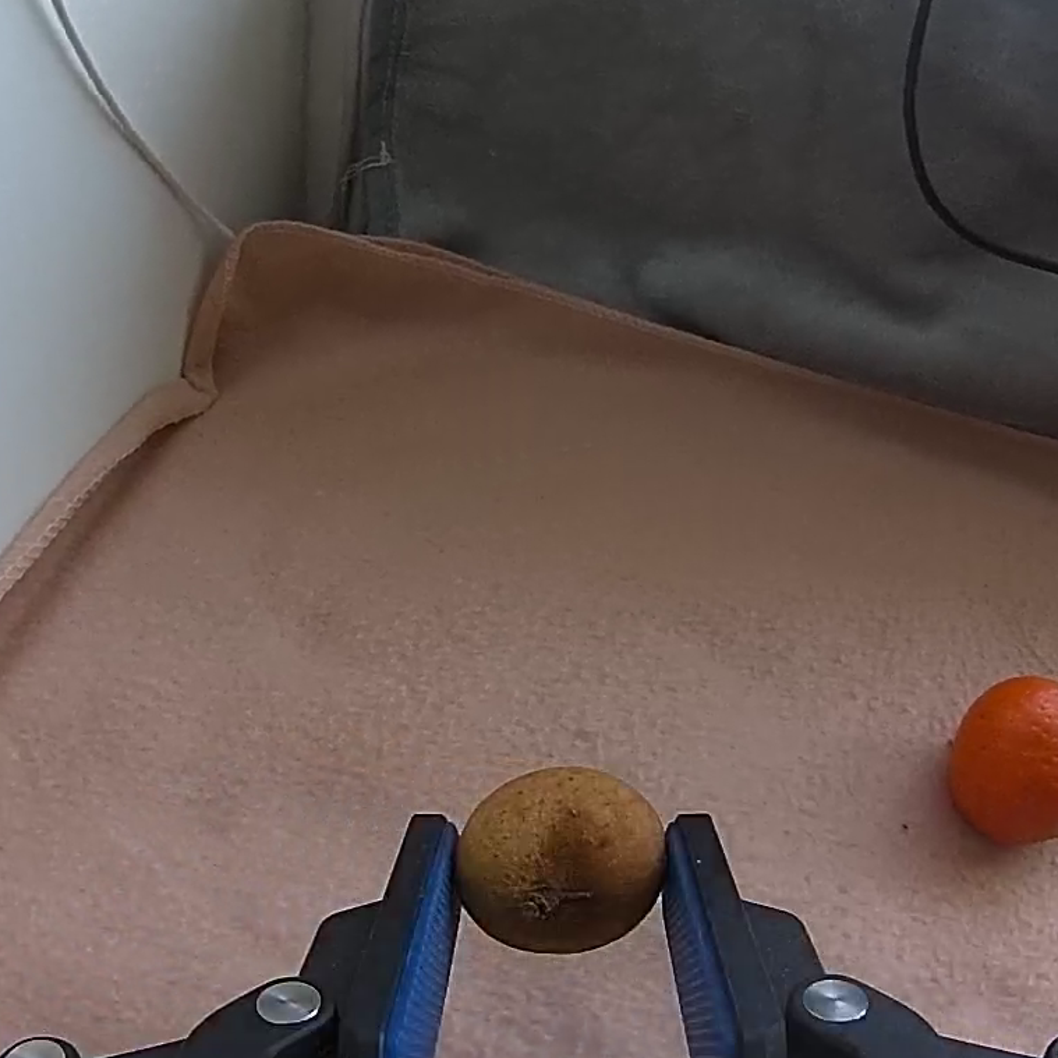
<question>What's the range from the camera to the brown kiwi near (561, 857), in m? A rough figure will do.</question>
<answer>That's 0.11 metres.</answer>
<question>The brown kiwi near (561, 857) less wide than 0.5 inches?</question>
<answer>No.</answer>
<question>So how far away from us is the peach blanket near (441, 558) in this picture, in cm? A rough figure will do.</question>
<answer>Its depth is about 23 centimetres.</answer>
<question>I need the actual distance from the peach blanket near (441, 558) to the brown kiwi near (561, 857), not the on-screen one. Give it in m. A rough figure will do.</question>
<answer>Around 0.13 metres.</answer>
